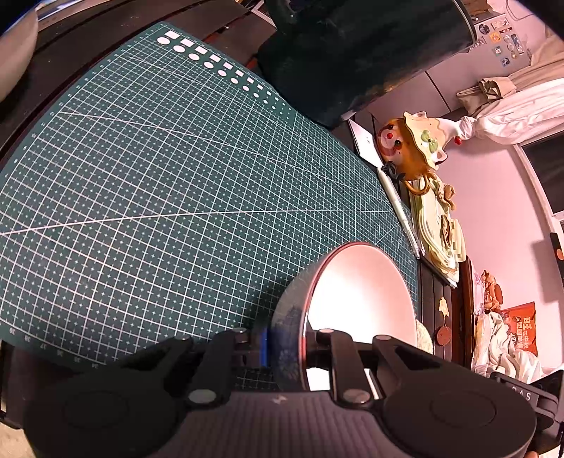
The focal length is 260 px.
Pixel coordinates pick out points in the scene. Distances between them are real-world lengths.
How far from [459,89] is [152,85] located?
178.6 cm

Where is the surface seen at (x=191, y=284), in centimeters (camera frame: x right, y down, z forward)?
(-5.0, 1.5, 14.2)

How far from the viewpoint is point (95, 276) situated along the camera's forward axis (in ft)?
0.35

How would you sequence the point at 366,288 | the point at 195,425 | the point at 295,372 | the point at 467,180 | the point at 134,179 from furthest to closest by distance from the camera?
the point at 467,180 → the point at 366,288 → the point at 134,179 → the point at 295,372 → the point at 195,425

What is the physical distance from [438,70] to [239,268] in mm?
1732

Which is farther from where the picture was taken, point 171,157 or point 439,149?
point 439,149

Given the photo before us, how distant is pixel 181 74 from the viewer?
16.5 cm

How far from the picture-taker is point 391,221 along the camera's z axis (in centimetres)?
32.2

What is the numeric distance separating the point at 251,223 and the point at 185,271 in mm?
59

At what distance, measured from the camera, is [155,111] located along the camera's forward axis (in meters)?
0.15

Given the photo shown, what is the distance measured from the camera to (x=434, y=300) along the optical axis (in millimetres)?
377

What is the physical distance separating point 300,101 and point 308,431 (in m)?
0.28

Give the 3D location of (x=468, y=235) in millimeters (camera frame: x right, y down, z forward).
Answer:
(985, -120, 1102)

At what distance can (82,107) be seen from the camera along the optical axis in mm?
110

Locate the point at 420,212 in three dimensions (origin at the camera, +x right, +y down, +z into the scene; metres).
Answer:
(0.227, -0.074, 0.376)

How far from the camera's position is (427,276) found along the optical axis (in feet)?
1.23

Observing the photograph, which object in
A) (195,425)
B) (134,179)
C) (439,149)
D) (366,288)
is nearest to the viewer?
(195,425)

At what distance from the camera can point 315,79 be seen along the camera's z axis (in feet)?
0.72

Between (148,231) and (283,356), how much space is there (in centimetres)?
9.6

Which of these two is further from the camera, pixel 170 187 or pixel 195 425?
pixel 170 187

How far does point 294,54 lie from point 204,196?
185 mm

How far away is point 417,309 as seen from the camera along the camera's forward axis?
12.45 inches
